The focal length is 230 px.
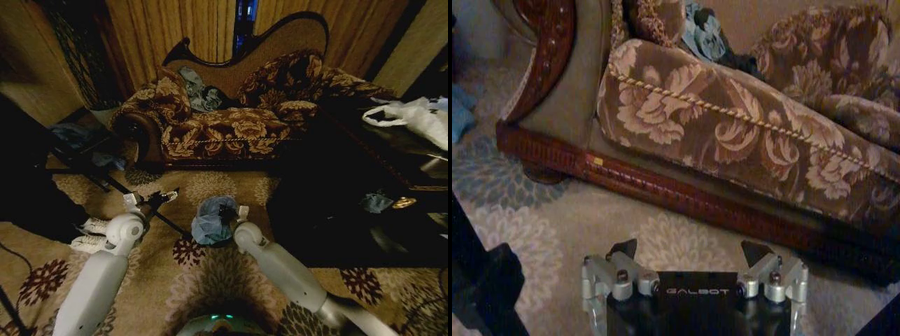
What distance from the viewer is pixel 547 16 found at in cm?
57.5

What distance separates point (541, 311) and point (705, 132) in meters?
0.55

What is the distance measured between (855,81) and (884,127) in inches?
18.46

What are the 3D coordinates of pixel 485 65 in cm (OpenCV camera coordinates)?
(-99.4, -40.1, 115.8)

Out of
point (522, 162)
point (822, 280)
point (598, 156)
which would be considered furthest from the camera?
point (822, 280)

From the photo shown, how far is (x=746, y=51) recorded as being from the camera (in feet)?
4.36

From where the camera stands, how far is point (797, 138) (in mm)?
699

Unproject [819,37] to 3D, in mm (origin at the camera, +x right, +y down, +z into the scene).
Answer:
(753, -534, 1209)

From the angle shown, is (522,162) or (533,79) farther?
(522,162)

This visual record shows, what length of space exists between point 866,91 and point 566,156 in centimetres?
158.8

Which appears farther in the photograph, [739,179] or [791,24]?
[791,24]

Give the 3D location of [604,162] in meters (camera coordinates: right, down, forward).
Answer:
(-0.253, -0.021, 0.766)

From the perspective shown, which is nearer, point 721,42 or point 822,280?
point 822,280

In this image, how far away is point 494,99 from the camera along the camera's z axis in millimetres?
1018

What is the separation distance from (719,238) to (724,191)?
192 mm

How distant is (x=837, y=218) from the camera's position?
0.80 metres

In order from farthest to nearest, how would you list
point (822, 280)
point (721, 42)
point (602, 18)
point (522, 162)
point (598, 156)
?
point (721, 42) > point (822, 280) > point (522, 162) > point (598, 156) > point (602, 18)

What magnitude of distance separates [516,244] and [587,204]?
0.773 ft

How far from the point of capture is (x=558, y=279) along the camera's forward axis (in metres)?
0.62

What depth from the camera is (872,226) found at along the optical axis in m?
0.82

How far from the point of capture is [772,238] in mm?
929

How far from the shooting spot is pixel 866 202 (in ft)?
2.60

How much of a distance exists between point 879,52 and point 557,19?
1.60 m
